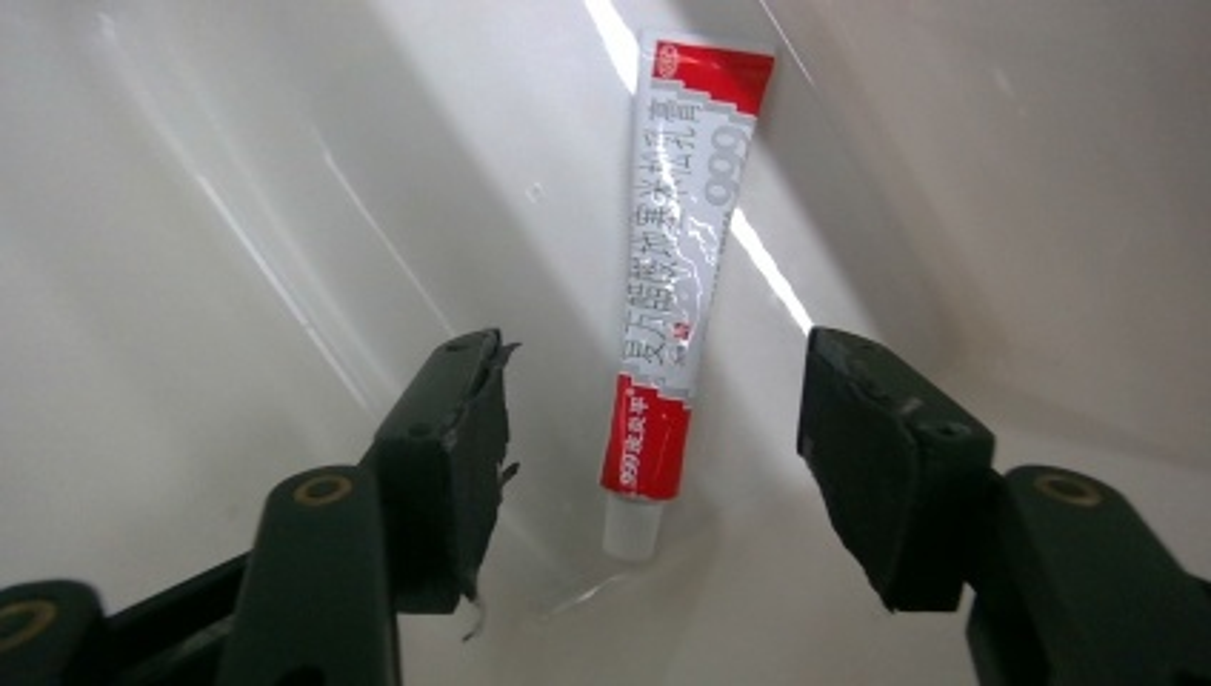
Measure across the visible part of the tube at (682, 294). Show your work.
Real size ≈ 13.4 cm
Edges: (658, 533), (708, 41)
Size in the image = sqrt((708 - 658)^2 + (533 - 41)^2) = 495 px
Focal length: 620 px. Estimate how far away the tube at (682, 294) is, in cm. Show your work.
Distance = focal length * real size / size in the image = 620 * 13.4 / 495 = 16.8 cm
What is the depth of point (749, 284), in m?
0.169
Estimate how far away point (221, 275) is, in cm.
17.3
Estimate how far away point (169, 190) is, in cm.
17.0
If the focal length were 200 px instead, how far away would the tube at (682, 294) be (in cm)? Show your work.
Distance = focal length * real size / size in the image = 200 * 13.4 / 495 = 5.4 cm
